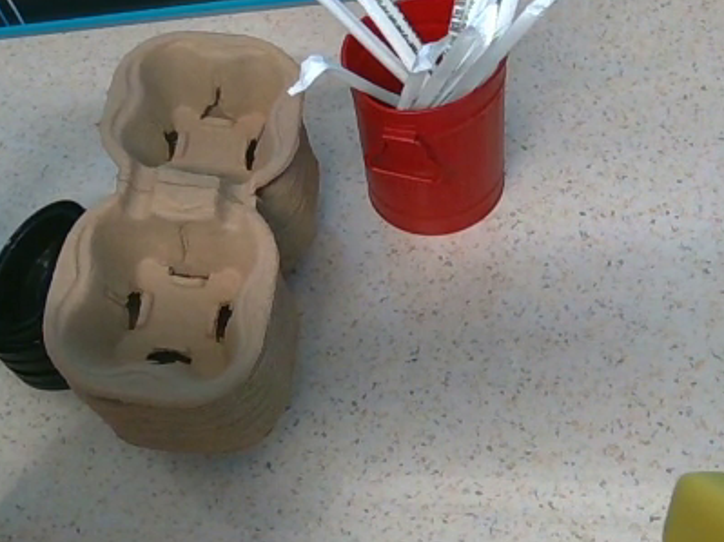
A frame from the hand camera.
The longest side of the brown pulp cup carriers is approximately 22.5 cm.
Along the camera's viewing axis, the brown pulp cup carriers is 37.5 cm out.
